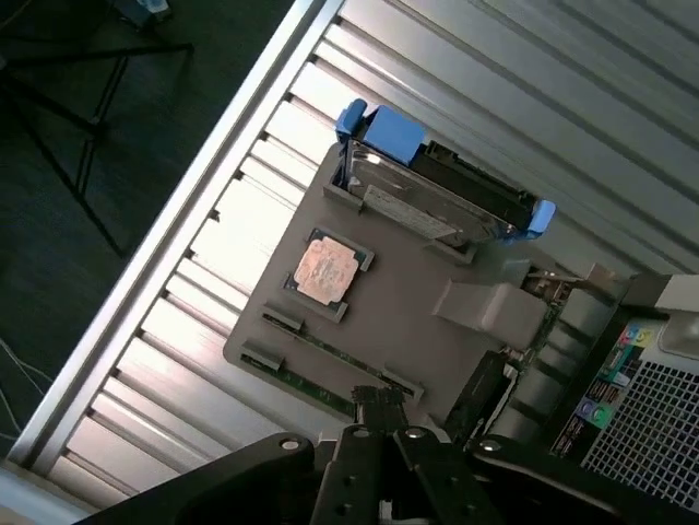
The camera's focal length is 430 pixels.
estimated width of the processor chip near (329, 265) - 4.4 cm.
